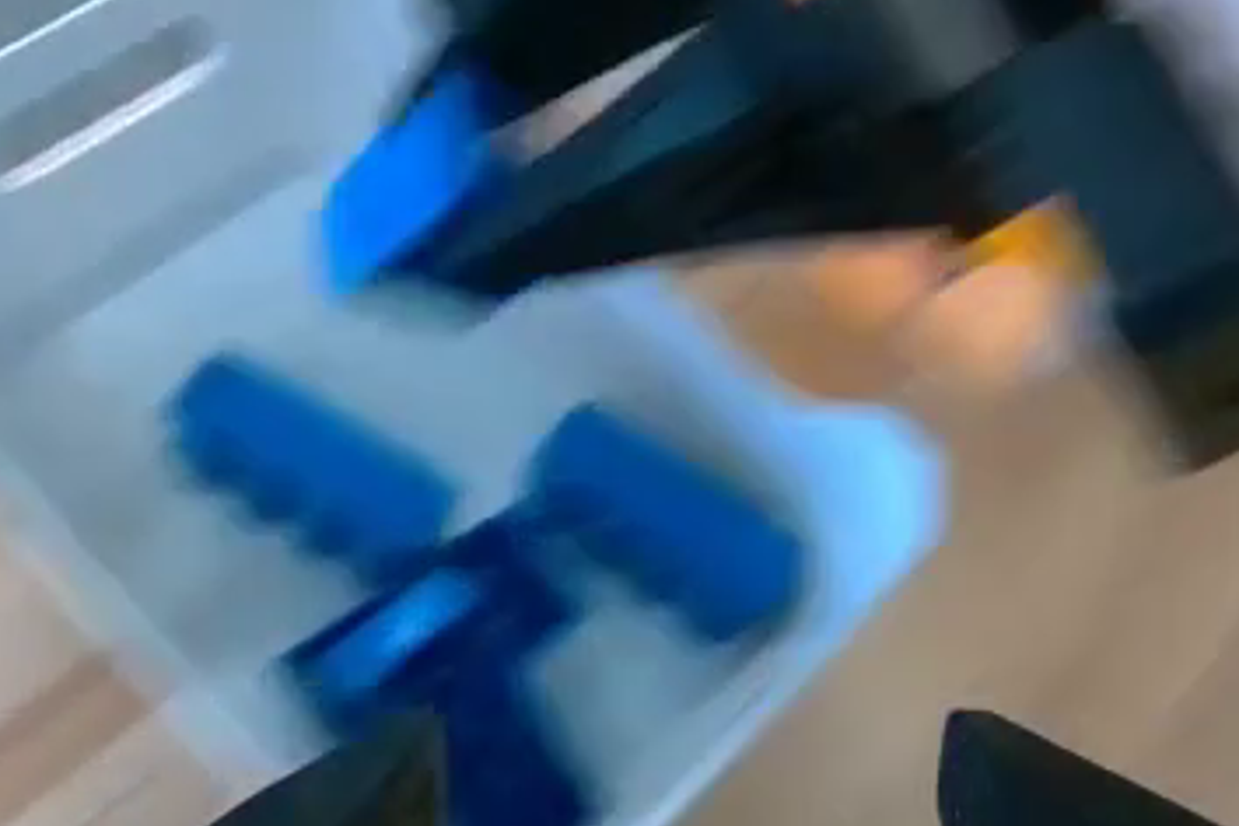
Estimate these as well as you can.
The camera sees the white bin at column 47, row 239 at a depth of 263 mm.
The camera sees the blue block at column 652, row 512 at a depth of 261 mm.
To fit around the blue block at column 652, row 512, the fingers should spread 33 mm.
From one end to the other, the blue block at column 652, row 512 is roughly 68 mm.
